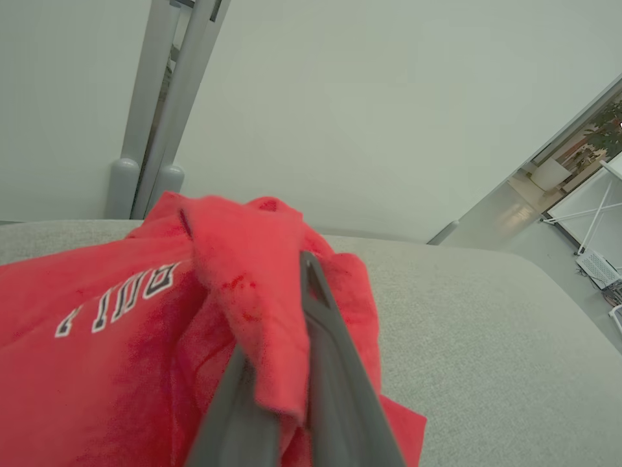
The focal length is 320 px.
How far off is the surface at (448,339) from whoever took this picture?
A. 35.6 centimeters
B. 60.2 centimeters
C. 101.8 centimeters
A.
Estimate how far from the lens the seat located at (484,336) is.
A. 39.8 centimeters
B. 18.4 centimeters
A.
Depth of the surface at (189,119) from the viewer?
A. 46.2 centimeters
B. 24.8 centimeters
A.
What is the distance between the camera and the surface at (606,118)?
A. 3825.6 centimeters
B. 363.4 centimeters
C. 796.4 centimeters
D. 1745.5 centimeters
B.
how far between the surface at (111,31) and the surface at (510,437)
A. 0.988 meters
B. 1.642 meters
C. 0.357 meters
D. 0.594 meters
D.
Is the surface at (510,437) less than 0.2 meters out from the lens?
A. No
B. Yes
A.
